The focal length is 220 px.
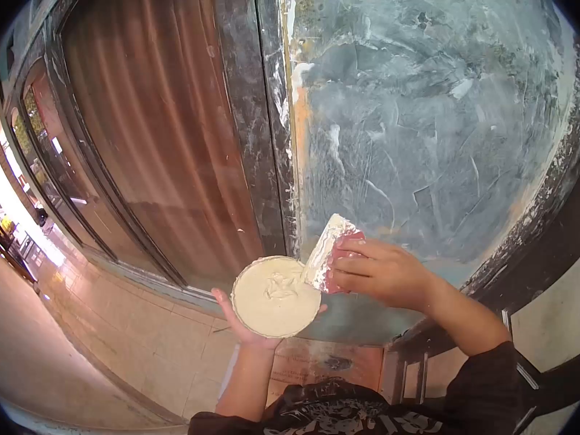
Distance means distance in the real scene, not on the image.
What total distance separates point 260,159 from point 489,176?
47.3cm

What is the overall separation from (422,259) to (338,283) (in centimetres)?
36.5

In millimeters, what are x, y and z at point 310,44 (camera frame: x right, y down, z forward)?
(30, -248, 247)

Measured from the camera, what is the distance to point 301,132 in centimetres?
36.3

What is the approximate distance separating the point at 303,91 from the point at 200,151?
1.920ft

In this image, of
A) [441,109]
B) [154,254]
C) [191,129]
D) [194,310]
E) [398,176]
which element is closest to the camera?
[441,109]

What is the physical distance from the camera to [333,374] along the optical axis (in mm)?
1152

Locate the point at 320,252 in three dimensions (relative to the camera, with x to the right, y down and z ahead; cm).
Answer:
(5.0, 5.7, 35.5)

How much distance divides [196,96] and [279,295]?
0.639 metres

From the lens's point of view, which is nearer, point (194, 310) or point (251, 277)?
point (251, 277)

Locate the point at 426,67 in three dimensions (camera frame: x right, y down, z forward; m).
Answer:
(0.198, -0.219, 0.222)

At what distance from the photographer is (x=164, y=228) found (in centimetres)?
109.9

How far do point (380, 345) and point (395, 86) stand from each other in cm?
143.8

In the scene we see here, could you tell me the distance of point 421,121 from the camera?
28.9cm

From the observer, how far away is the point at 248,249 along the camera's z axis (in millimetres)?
1149

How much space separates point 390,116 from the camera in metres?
0.300

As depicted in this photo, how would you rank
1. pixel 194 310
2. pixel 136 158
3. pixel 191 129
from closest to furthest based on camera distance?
pixel 191 129 → pixel 136 158 → pixel 194 310

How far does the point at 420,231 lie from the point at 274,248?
40.3cm

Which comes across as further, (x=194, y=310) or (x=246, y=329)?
(x=194, y=310)

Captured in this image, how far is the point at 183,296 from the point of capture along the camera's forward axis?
137.6 cm

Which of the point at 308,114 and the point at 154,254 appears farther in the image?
the point at 154,254

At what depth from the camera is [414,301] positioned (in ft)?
0.790

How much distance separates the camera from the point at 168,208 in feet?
3.401
